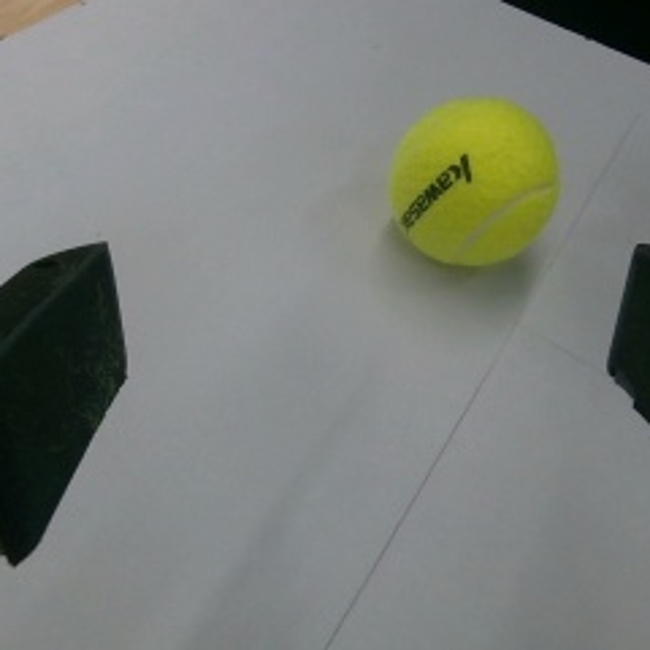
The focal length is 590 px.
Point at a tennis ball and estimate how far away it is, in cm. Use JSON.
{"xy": [475, 185], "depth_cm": 20.8}
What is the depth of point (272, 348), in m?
0.220
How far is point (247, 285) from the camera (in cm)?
23.5
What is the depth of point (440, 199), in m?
0.214
